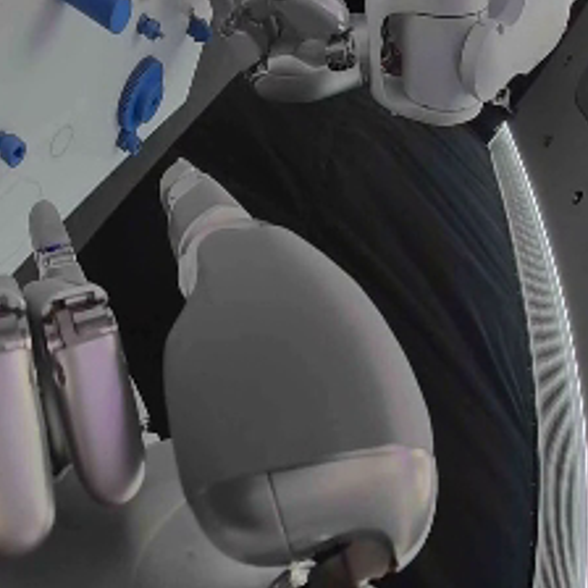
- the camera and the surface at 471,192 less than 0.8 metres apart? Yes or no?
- No
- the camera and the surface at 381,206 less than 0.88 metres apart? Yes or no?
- No
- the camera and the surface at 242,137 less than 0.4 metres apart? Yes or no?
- No
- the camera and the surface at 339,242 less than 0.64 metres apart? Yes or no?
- No
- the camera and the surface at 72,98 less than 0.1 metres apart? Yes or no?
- No
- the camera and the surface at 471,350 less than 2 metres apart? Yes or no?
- Yes
